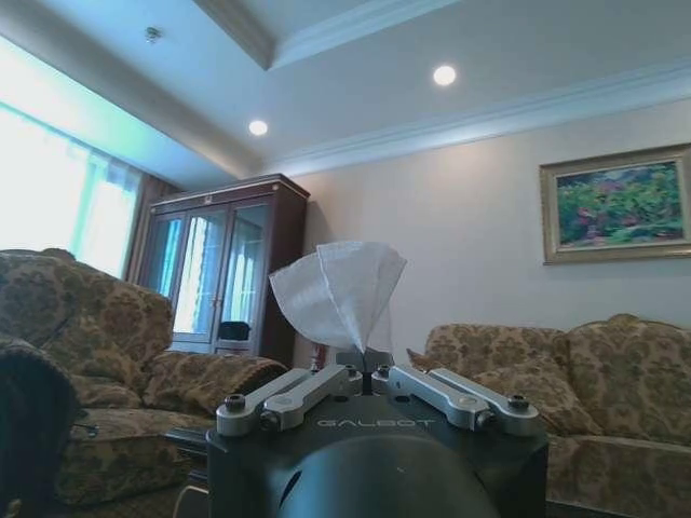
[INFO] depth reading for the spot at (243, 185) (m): 3.36
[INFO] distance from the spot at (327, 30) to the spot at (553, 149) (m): 1.59
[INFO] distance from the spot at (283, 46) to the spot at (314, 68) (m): 0.24
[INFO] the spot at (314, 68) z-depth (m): 2.70
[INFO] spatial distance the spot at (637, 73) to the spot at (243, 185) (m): 2.74
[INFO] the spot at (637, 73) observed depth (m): 2.50
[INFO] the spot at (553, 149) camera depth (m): 2.68
